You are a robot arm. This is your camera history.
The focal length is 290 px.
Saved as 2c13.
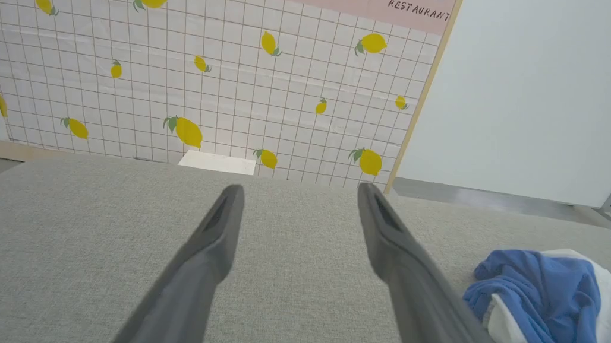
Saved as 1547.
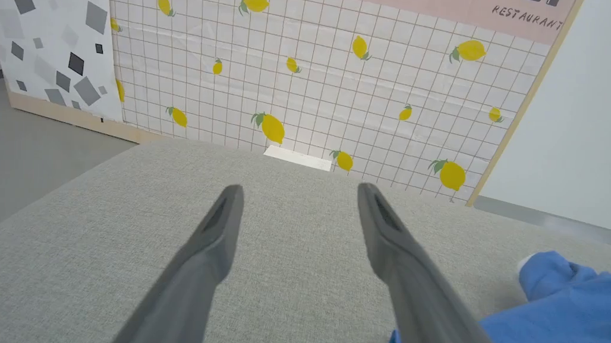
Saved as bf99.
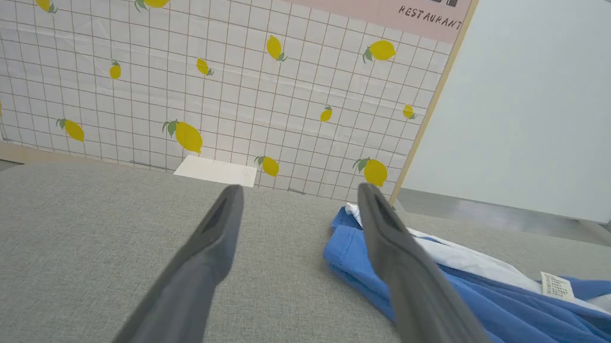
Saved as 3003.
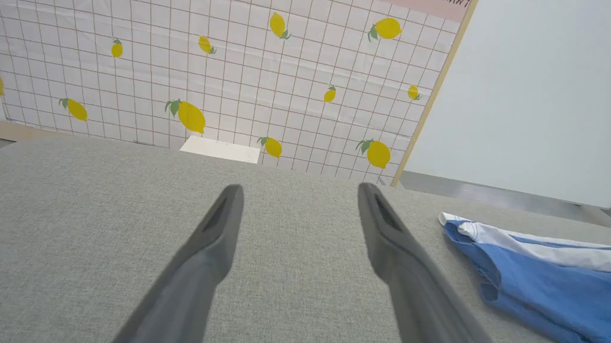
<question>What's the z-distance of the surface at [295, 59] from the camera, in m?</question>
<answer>The camera depth at the surface at [295, 59] is 0.784 m.</answer>
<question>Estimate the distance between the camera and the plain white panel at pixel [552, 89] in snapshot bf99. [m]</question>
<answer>Relative to the camera, the plain white panel at pixel [552, 89] in snapshot bf99 sits at a depth of 1.021 m.</answer>
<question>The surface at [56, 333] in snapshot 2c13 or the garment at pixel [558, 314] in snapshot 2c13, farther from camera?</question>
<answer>Out of the surface at [56, 333] in snapshot 2c13 and the garment at pixel [558, 314] in snapshot 2c13, the one further from the camera is the garment at pixel [558, 314] in snapshot 2c13.</answer>
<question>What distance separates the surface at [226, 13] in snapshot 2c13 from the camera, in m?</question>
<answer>The picture puts the surface at [226, 13] in snapshot 2c13 at a depth of 0.736 m.</answer>
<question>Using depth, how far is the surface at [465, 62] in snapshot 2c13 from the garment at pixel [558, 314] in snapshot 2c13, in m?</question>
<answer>The real-world distance between the surface at [465, 62] in snapshot 2c13 and the garment at pixel [558, 314] in snapshot 2c13 is approximately 0.988 m.</answer>
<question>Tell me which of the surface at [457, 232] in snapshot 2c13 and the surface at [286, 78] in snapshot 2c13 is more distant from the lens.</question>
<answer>When the surface at [457, 232] in snapshot 2c13 and the surface at [286, 78] in snapshot 2c13 are compared by camera distance, the farther is the surface at [286, 78] in snapshot 2c13.</answer>
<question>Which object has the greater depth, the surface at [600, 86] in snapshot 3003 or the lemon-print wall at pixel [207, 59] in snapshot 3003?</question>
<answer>Comparing how far the surface at [600, 86] in snapshot 3003 and the lemon-print wall at pixel [207, 59] in snapshot 3003 are from the camera, the farther is the surface at [600, 86] in snapshot 3003.</answer>
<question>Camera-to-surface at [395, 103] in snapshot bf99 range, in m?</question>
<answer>The distance from the camera to the surface at [395, 103] in snapshot bf99 comes out to 0.845 m.</answer>
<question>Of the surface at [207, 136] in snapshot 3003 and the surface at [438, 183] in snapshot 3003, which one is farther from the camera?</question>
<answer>As for the surface at [438, 183] in snapshot 3003 and the surface at [207, 136] in snapshot 3003, the farther away is the surface at [438, 183] in snapshot 3003.</answer>
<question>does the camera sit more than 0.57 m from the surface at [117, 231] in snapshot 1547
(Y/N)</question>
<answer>N</answer>
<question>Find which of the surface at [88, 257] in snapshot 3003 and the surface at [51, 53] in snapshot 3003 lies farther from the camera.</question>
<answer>Looking at the surface at [88, 257] in snapshot 3003 and the surface at [51, 53] in snapshot 3003, the one further back is the surface at [51, 53] in snapshot 3003.</answer>
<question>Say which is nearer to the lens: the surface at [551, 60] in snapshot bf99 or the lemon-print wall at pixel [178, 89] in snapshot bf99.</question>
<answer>Checking the surface at [551, 60] in snapshot bf99 against the lemon-print wall at pixel [178, 89] in snapshot bf99, the one with less depth is the lemon-print wall at pixel [178, 89] in snapshot bf99.</answer>
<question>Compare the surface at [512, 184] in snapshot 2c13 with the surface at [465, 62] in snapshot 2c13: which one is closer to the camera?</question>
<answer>Looking at the surface at [512, 184] in snapshot 2c13 and the surface at [465, 62] in snapshot 2c13, the camera sits closer to the surface at [465, 62] in snapshot 2c13.</answer>
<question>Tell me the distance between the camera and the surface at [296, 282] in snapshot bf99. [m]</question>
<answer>Looking through the camera, the surface at [296, 282] in snapshot bf99 is about 0.258 m away.</answer>
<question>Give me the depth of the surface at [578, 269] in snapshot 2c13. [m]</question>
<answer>The camera is separated from the surface at [578, 269] in snapshot 2c13 by 0.231 m.</answer>
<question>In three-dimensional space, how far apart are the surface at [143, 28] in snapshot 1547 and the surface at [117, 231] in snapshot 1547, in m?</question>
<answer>The actual distance between the surface at [143, 28] in snapshot 1547 and the surface at [117, 231] in snapshot 1547 is close to 0.861 m.</answer>
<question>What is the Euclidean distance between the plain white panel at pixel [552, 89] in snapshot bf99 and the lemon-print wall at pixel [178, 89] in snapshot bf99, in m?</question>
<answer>The real-world distance between the plain white panel at pixel [552, 89] in snapshot bf99 and the lemon-print wall at pixel [178, 89] in snapshot bf99 is approximately 1.240 m.</answer>
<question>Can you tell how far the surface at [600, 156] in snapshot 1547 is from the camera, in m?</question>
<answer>The depth of the surface at [600, 156] in snapshot 1547 is 0.981 m.</answer>
